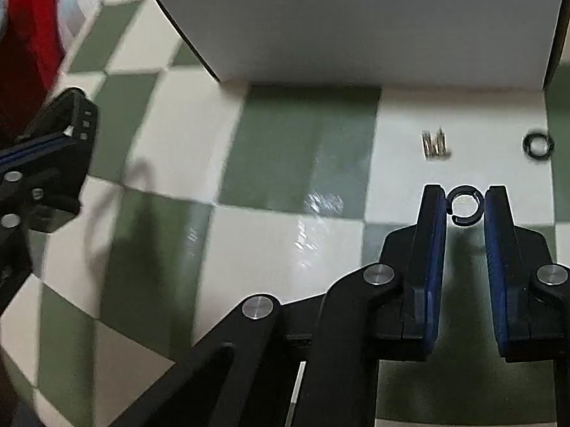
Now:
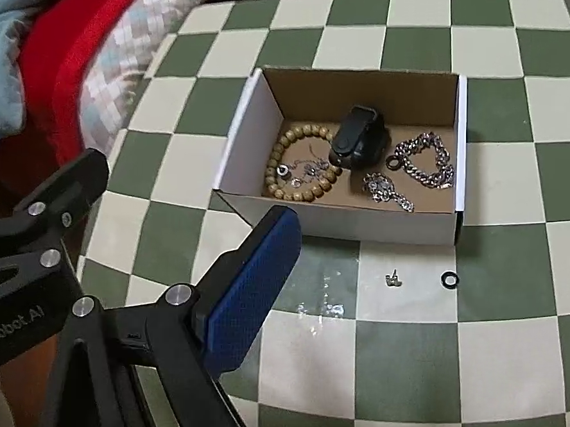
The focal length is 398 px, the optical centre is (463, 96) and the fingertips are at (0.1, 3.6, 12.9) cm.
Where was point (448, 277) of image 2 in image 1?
[535, 141]
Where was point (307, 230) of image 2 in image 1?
[297, 78]
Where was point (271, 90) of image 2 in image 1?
out of view
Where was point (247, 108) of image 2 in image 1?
out of view
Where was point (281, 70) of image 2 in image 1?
out of view
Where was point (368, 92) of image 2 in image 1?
out of view
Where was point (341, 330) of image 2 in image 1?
[337, 239]
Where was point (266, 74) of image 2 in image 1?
out of view
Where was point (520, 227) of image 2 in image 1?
out of view
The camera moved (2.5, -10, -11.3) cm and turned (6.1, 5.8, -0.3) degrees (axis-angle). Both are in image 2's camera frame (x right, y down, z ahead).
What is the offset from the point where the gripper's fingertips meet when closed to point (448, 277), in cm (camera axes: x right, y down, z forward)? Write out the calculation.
Match in image 1: (535, 141)
Lens distortion: too large to triangulate
Estimated depth ≈ 28.1 cm
Right of the camera ≈ -1.2 cm
Down from the camera ≈ 13.8 cm
From the fingertips = (right, down, depth) - fingertips = (-1.2, 13.8, 28.1) - (0.1, 3.6, 12.9) = (-1.3, 10.2, 15.2) cm
Would closing now pinch that exact spot? no
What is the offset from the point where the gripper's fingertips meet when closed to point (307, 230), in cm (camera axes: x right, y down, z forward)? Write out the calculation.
Match in image 1: (297, 78)
Lens distortion: too large to triangulate
Estimated depth ≈ 28.1 cm
Right of the camera ≈ -12.2 cm
Down from the camera ≈ 10.4 cm
From the fingertips = (right, down, depth) - fingertips = (-12.2, 10.4, 28.1) - (0.1, 3.6, 12.9) = (-12.3, 6.8, 15.2) cm
Would closing now pinch that exact spot? no
